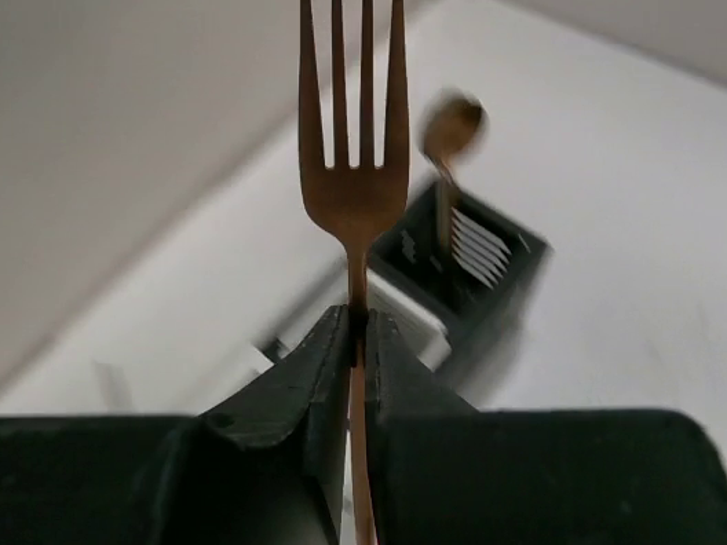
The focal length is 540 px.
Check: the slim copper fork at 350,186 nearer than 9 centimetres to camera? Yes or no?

no

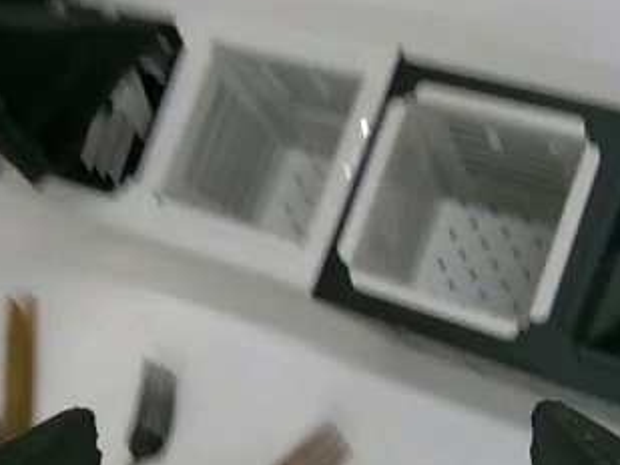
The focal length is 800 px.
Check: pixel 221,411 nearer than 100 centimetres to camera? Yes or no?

yes

